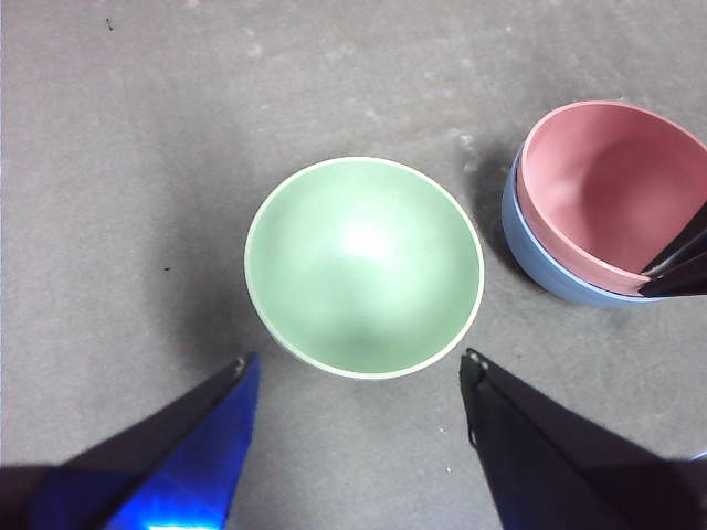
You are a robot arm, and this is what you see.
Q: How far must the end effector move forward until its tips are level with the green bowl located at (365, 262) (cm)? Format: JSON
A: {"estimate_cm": 26.0}
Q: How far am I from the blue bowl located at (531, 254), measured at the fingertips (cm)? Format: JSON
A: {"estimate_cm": 25.0}
